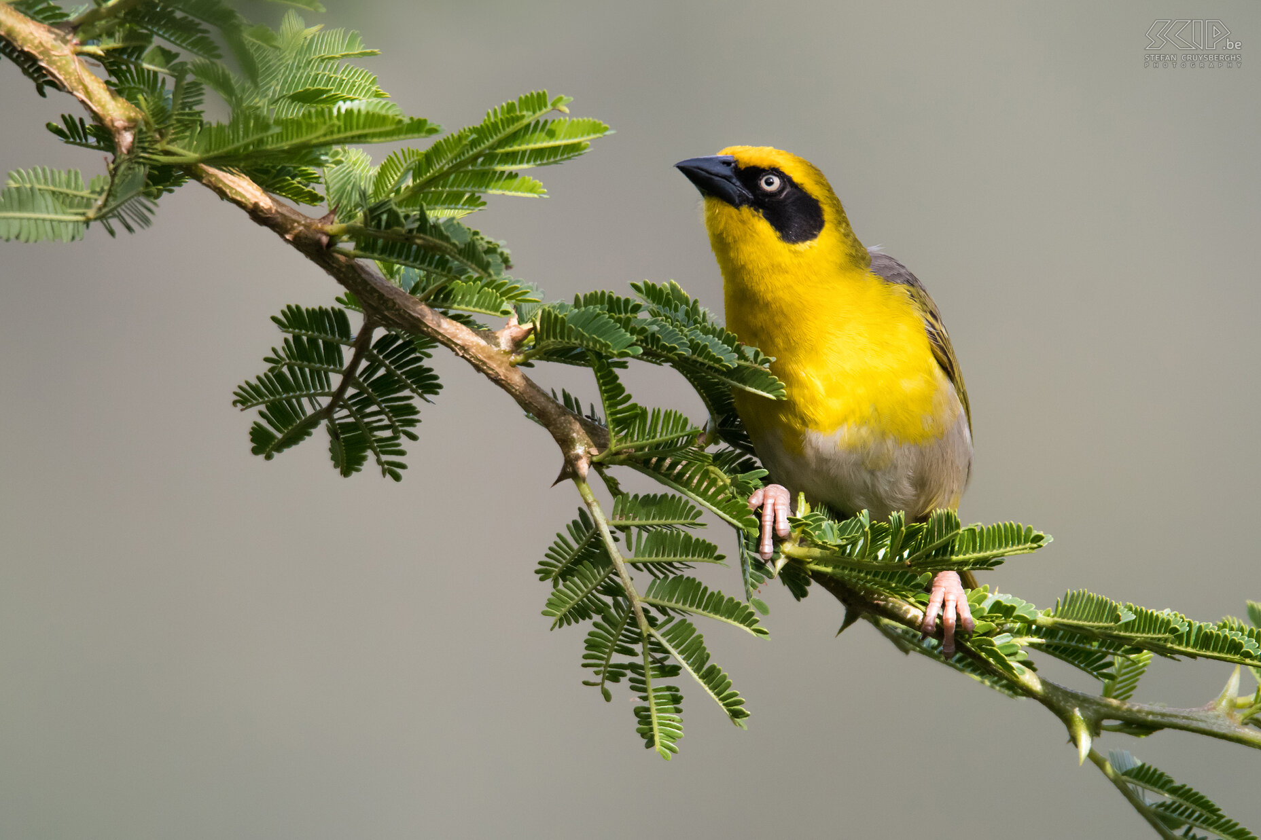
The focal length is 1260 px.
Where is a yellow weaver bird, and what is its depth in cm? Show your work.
Position in the image: (838, 358)
Endpoints: (739, 147), (951, 650)
Apparent size = sqrt((951 - 739)**2 + (650 - 147)**2) = 546 px
Physical size ~ 9.5 cm
Distance from the camera = focal length * physical size / apparent size = 1260 * 9.5 / 546 = 21.9 cm
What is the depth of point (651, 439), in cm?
16.1
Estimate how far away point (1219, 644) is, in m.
0.162
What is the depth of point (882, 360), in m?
0.218
